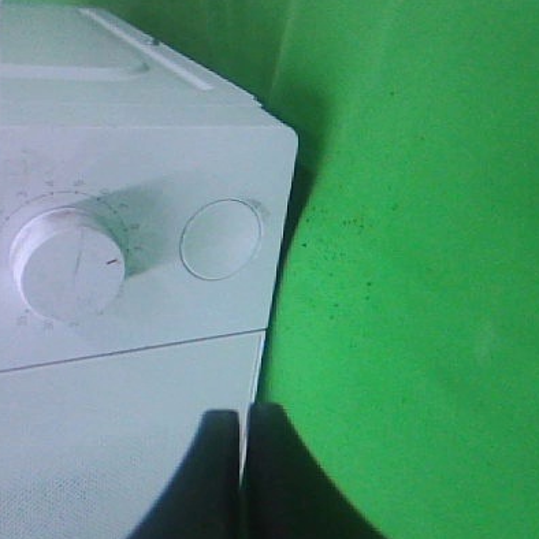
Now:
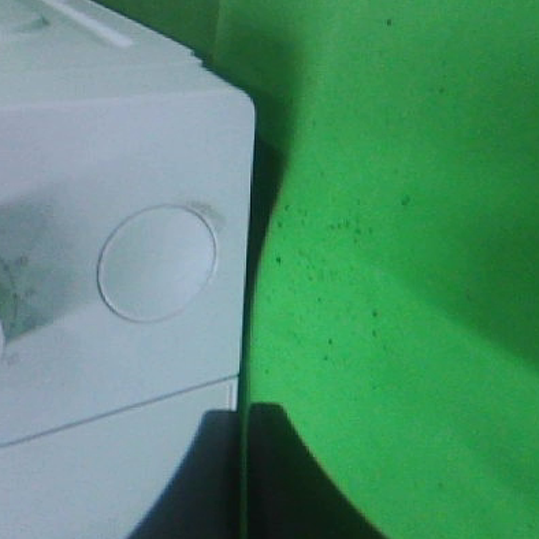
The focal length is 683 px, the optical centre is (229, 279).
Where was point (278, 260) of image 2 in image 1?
[304, 245]
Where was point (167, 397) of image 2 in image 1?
[214, 339]
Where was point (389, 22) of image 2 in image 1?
[392, 93]
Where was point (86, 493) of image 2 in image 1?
[149, 405]
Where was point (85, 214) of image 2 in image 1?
[181, 199]
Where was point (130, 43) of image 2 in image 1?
[208, 85]
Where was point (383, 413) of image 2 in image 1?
[369, 353]
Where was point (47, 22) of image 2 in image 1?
[148, 67]
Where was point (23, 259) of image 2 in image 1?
[137, 226]
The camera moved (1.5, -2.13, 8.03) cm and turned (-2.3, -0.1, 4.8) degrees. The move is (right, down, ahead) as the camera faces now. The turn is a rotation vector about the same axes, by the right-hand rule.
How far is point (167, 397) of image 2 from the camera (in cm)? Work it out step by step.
Same point in image 1: (214, 339)
Lens distortion: small
With the camera's turn undone = (214, 339) rotated by (2.3, 0.1, -4.8) degrees = (219, 312)
Shift in y = 312 - 397 = -85 px
Pixels from centre = 312 - 279 = 33 px
Depth = (focal length · move down - pixels from centre · move ahead) / shift = (683 · (-2.13) - 33 · 8.03) / (-85) = (-1454.79 - 264.99) / (-85) = -1719.78 / (-85) = 20.2 cm
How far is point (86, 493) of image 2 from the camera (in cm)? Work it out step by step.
Same point in image 1: (149, 405)
Lens distortion: small
With the camera's turn undone = (149, 405) rotated by (2.3, 0.1, -4.8) degrees = (160, 383)
Shift in y = 383 - 493 = -110 px
Pixels from centre = 383 - 279 = 104 px
Depth = (focal length · move down - pixels from centre · move ahead) / shift = (683 · (-2.13) - 104 · 8.03) / (-110) = (-1454.79 - 835.12) / (-110) = -2289.91 / (-110) = 20.8 cm
